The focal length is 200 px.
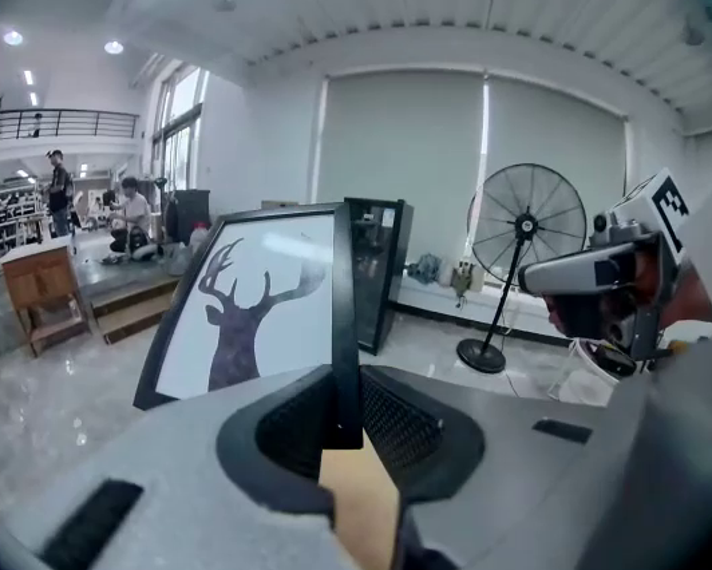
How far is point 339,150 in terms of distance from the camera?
2015 mm

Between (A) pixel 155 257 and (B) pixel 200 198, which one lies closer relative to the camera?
(A) pixel 155 257

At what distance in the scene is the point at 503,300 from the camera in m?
1.348

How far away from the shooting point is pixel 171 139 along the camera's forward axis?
9.840 feet

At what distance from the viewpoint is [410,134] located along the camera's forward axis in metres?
1.734

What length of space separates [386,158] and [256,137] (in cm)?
177.8

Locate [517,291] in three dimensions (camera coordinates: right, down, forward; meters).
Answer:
(1.675, 0.091, 1.816)

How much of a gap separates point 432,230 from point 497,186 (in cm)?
89.7

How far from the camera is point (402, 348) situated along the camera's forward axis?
1616 mm

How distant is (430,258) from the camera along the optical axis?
201.6 cm

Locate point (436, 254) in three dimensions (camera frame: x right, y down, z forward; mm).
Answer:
(864, -312, 2067)

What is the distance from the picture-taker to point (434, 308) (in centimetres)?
202.0

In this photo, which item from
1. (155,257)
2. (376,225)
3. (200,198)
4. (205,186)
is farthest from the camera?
(205,186)

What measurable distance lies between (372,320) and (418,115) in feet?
6.767

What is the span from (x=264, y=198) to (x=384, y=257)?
1992 mm

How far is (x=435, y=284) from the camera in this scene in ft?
6.365

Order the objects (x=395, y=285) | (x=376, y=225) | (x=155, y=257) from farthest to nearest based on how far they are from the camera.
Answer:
(x=155, y=257), (x=395, y=285), (x=376, y=225)

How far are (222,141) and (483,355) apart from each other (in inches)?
167.50

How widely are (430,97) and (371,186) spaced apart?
3.847 ft

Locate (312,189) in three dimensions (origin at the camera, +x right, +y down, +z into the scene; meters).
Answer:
(-0.509, -1.129, 2.191)

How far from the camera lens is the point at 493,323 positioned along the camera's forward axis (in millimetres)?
1459

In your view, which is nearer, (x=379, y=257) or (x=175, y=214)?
(x=379, y=257)

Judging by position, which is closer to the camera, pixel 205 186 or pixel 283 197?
pixel 283 197
